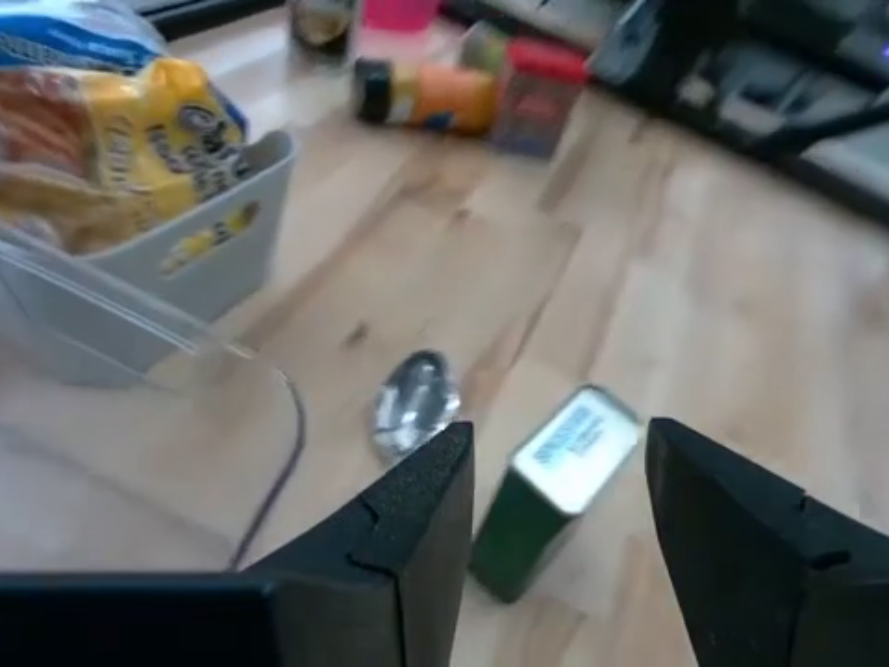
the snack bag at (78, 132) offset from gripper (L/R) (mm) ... 170 left
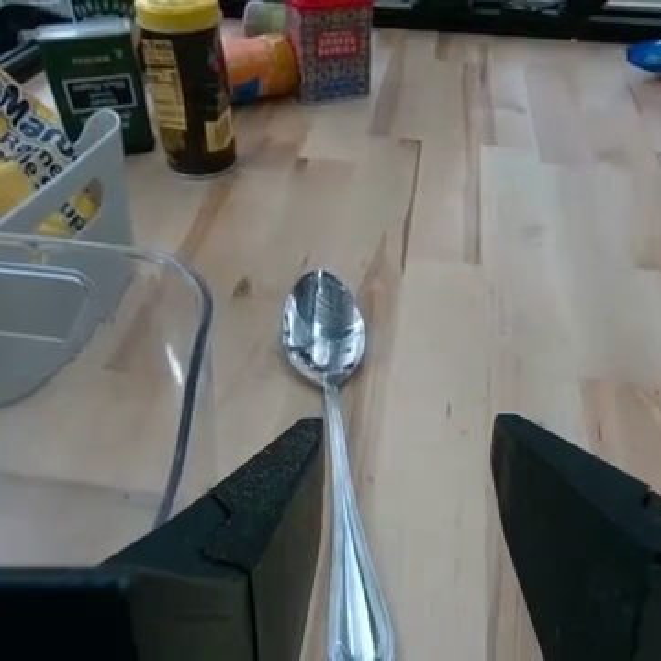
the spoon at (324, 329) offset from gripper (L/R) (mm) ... 25 left
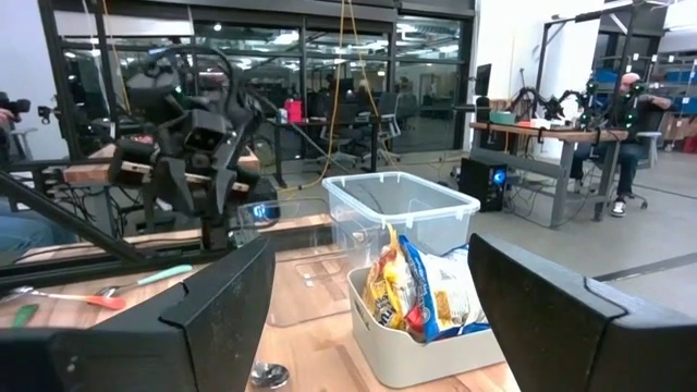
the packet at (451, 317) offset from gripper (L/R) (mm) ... 98 right
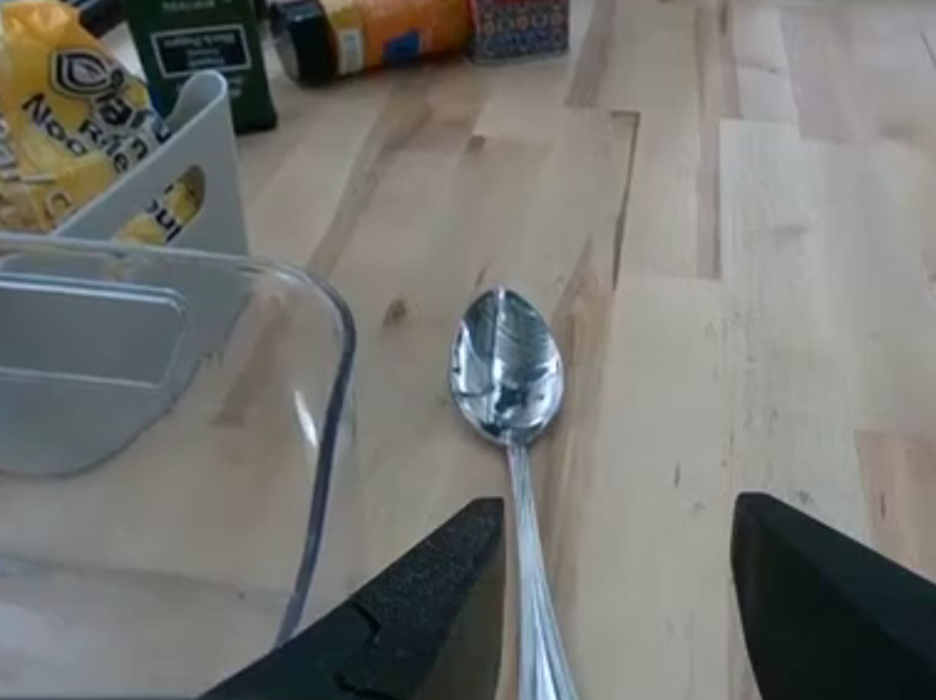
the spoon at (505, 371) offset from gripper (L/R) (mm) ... 25 left
